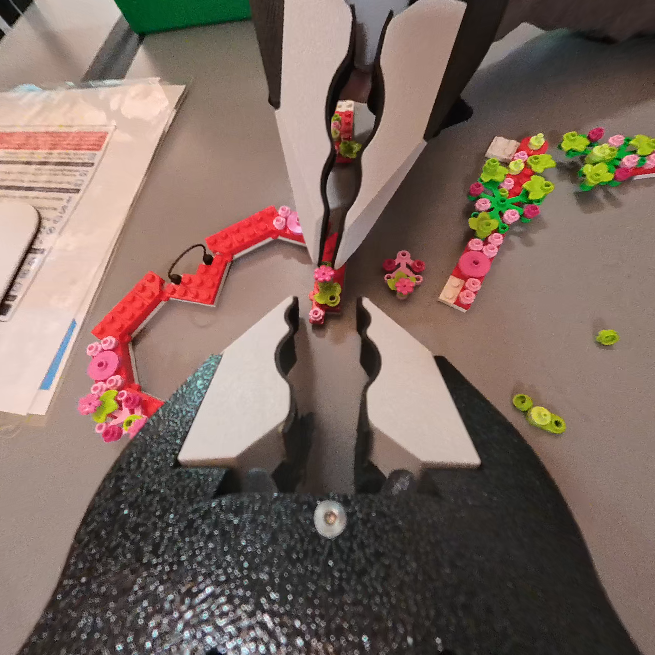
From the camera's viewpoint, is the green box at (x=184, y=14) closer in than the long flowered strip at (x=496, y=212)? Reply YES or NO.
NO
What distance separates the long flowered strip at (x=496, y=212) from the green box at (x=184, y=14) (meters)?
0.359 m
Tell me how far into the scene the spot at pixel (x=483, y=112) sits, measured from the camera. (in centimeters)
20.0 cm
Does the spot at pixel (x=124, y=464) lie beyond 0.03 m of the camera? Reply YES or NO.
YES
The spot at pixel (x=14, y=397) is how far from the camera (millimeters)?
160 mm
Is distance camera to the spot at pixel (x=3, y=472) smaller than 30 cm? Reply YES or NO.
YES
